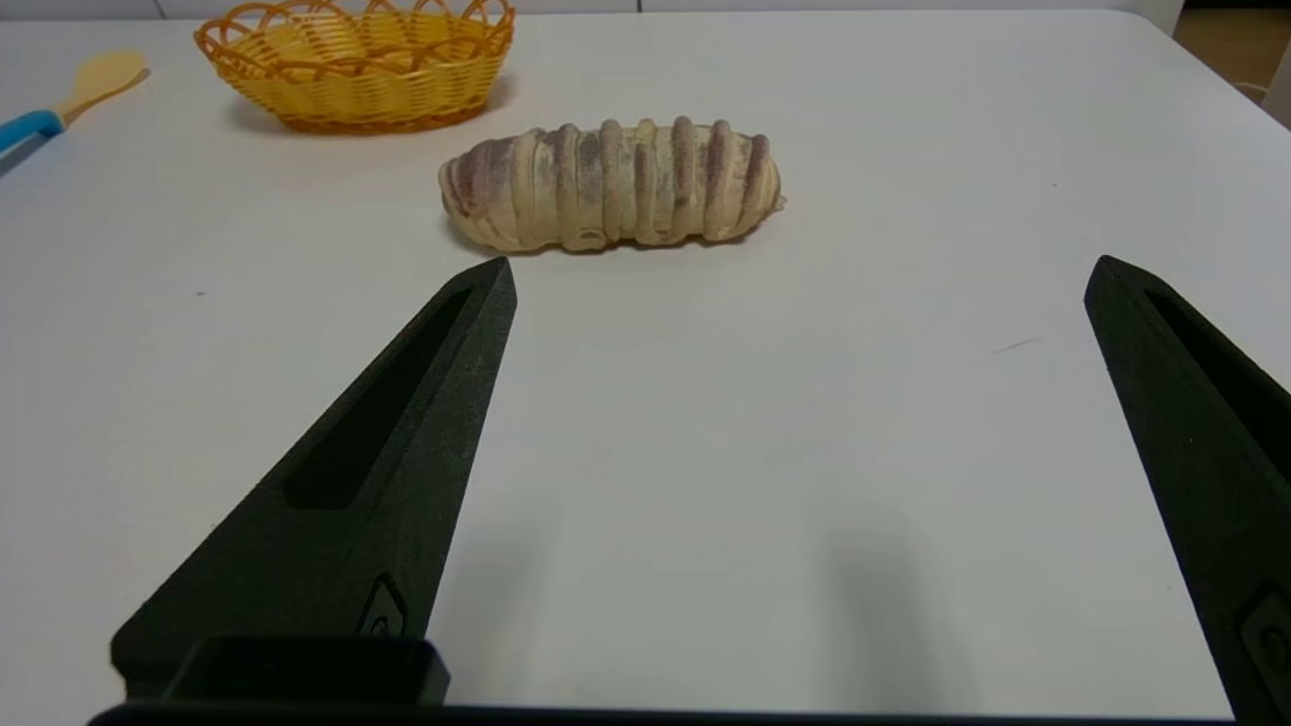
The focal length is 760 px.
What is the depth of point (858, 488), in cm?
23.6
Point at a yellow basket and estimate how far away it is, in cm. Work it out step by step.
Position in the image: (379, 86)
Edges: (216, 69), (505, 53)
Apparent size = sqrt((505 - 216)^2 + (69 - 53)^2) = 289 px
Real size: about 16.0 cm
Distance from the camera = focal length * real size / apparent size = 760 * 16.0 / 289 = 42.1 cm
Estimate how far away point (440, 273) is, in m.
0.332
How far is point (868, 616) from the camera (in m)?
0.204
